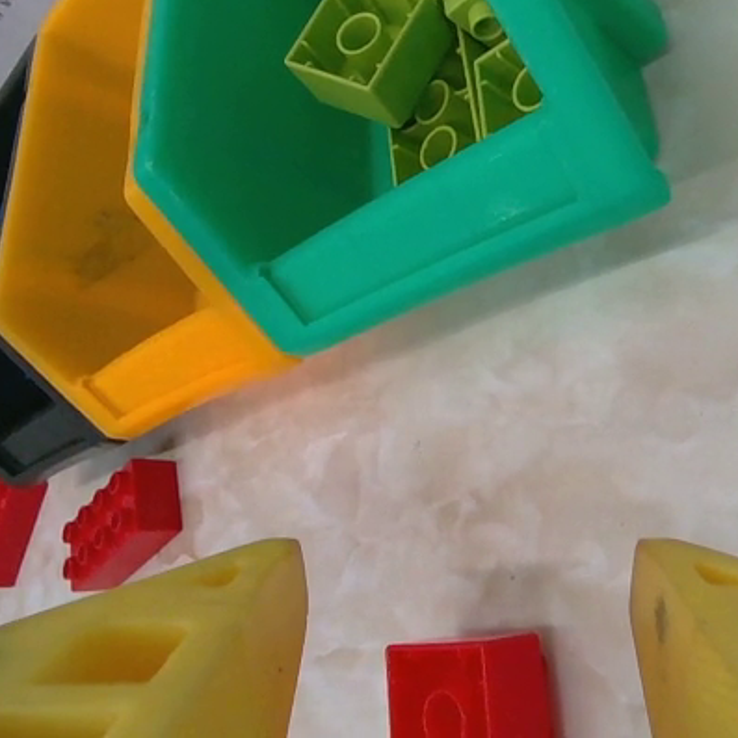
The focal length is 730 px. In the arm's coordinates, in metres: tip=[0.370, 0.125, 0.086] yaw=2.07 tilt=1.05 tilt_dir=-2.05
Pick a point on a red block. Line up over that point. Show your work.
Red block: at (469, 688)
Where the gripper would land: (733, 569)
Offset right in the image ≈ -0.051 m
Offset up in the image ≈ -0.023 m
Image right, in the arm's axes = (cos(yaw), sin(yaw)) = (cos(2.07), sin(2.07)) = (-0.479, 0.878)
Image up, in the arm's axes = (-sin(yaw), cos(yaw)) = (-0.878, -0.479)
Move = offset right × image right + offset up × image up = -0.051 × (-0.479, 0.878) + (-0.023) × (-0.878, -0.479) = (0.045, -0.034) m
New position = tip + move = (0.370, 0.125) + (0.045, -0.034) = (0.415, 0.091) m
Distance to move = √(0.045² + (-0.034)²) = 0.056 m
Lined up to begin with (within 0.02 m)? 0.056 ≥ 0.02, so no
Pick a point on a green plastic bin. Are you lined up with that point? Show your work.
Green plastic bin: at (430, 237)
Where the gripper would land: (733, 569)
Offset right in the image ≈ -0.044 m
Offset up in the image ≈ 0.074 m
Image right, in the arm's axes = (cos(yaw), sin(yaw)) = (cos(2.07), sin(2.07)) = (-0.479, 0.878)
Image up, in the arm's axes = (-sin(yaw), cos(yaw)) = (-0.878, -0.479)
Move = offset right × image right + offset up × image up = -0.044 × (-0.479, 0.878) + 0.074 × (-0.878, -0.479) = (-0.044, -0.074) m
New position = tip + move = (0.370, 0.125) + (-0.044, -0.074) = (0.326, 0.051) m
Distance to move = √((-0.044)² + (-0.074)²) = 0.086 m
Lined up (within 0.02 m)? 0.086 ≥ 0.02, so no
